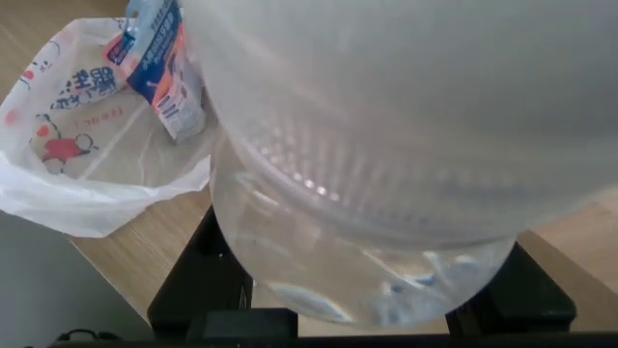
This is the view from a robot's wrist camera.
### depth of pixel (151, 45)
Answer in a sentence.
The camera is separated from pixel (151, 45) by 40.1 cm.

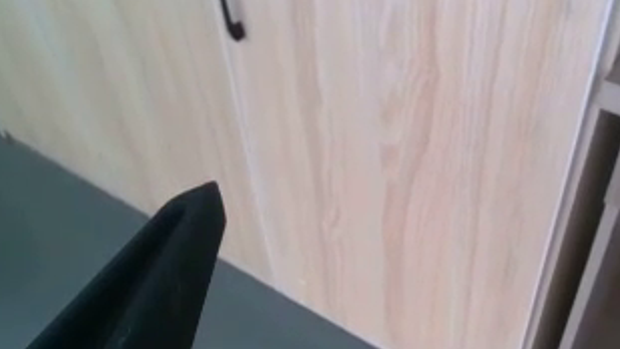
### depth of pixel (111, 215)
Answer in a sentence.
The camera is separated from pixel (111, 215) by 132.6 cm.

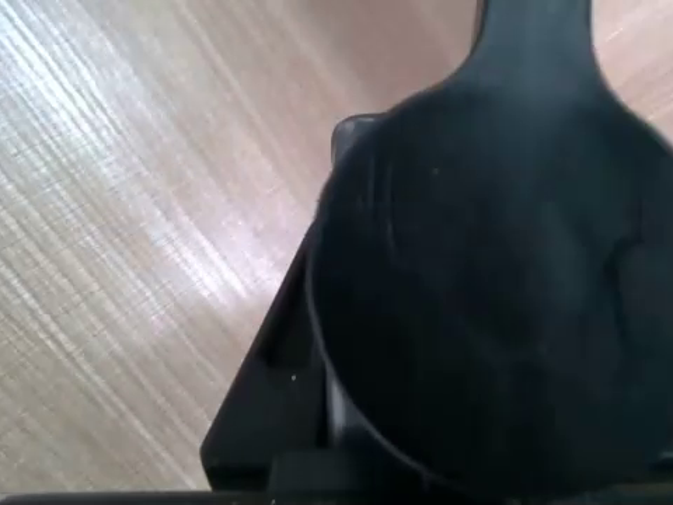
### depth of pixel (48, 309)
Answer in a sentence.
The camera is separated from pixel (48, 309) by 19.9 cm.

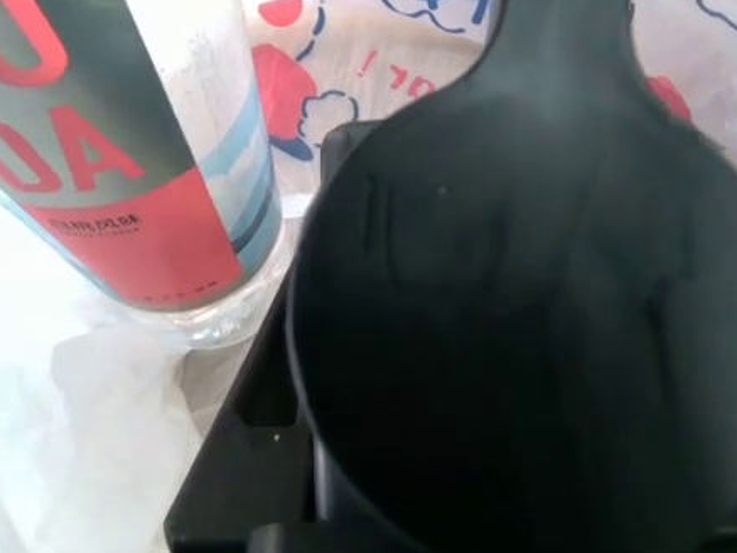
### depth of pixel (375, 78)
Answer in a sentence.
The camera is separated from pixel (375, 78) by 22.4 cm.

